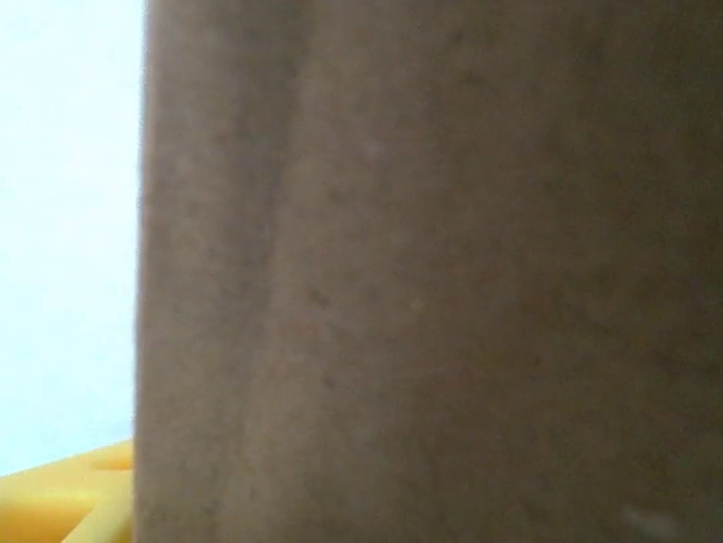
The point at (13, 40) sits 48.2cm from the camera.
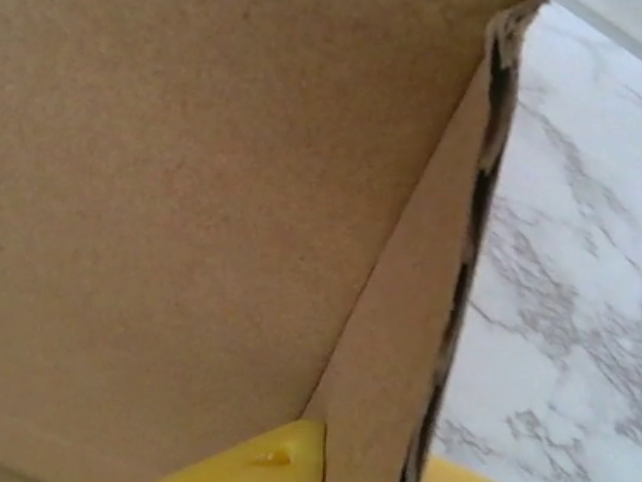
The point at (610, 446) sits 24.6cm from the camera.
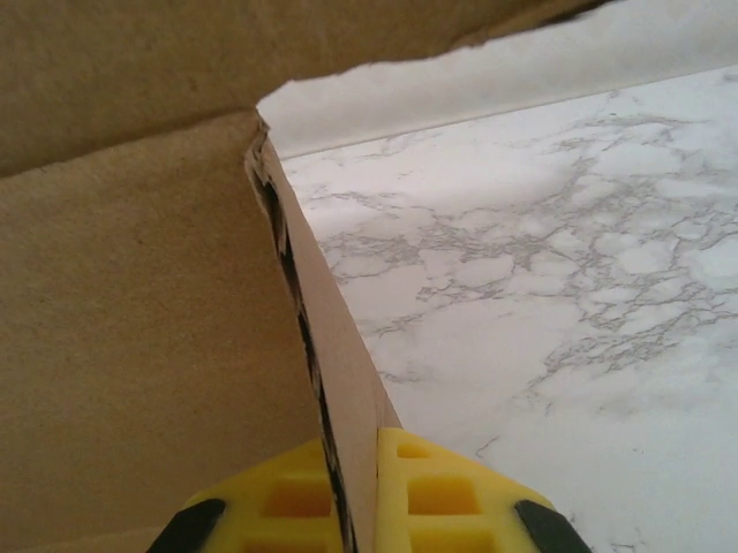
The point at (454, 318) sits 27.6cm from the camera.
